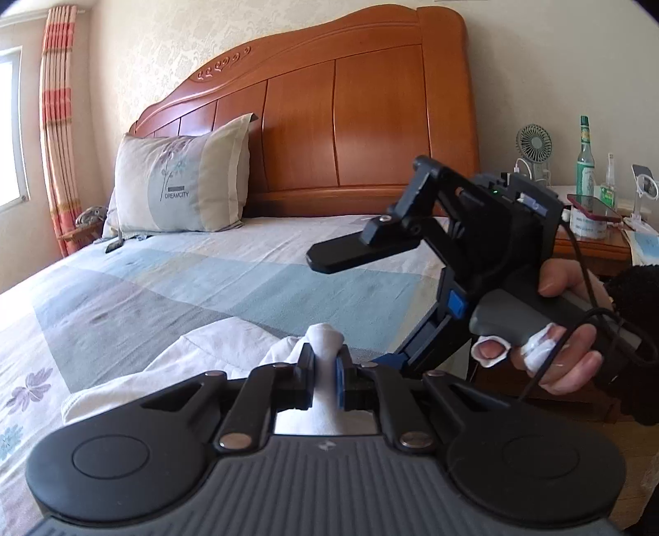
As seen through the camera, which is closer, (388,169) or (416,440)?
(416,440)

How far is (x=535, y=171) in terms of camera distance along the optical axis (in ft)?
2.001

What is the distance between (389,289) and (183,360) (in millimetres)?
277

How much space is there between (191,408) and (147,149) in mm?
1151

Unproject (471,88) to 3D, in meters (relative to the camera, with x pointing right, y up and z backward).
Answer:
(0.348, 0.454, -0.571)

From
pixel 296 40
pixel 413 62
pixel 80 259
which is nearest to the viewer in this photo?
pixel 413 62

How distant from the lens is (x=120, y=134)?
1607 millimetres

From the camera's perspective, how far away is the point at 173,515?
0.037m

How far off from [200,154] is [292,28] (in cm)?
59.9

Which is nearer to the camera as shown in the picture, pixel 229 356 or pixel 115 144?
pixel 229 356

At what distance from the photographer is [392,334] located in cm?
32.9

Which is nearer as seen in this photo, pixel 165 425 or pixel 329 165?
pixel 165 425

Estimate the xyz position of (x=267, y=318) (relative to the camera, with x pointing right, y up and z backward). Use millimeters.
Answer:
(-76, -52, -392)

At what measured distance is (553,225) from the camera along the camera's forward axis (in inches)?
6.36

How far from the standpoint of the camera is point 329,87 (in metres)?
0.753

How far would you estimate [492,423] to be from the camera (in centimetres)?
6.2

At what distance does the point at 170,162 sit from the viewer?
847 mm

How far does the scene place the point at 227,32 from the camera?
957 mm

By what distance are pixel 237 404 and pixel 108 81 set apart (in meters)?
2.579

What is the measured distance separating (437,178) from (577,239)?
512 millimetres

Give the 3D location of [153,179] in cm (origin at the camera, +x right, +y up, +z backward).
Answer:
(-57.8, 32.9, -87.3)

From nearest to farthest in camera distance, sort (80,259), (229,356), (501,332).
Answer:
(501,332), (229,356), (80,259)

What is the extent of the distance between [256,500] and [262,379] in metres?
0.047
